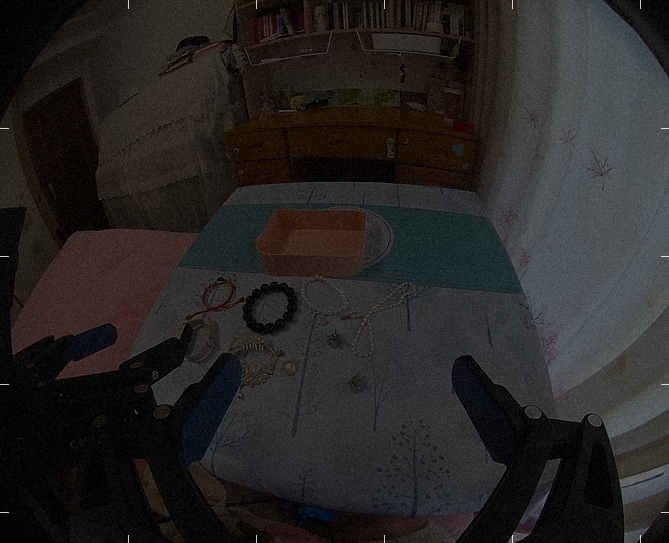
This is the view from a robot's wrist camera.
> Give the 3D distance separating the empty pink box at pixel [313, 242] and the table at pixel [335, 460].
363 millimetres.
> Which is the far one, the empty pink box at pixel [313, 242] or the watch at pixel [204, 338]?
The empty pink box.
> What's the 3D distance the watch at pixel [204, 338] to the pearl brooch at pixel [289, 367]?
148 millimetres.
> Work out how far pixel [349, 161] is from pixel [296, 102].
587 millimetres.
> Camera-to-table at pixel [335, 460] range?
232 millimetres.
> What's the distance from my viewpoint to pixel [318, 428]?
258 millimetres.
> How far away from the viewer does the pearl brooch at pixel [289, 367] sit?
307 millimetres.
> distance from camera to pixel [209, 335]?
335 millimetres.
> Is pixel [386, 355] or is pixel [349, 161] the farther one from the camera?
Pixel [349, 161].
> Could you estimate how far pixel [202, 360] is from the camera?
319 millimetres.
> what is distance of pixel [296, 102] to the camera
1170 millimetres.
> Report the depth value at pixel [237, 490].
206 millimetres.
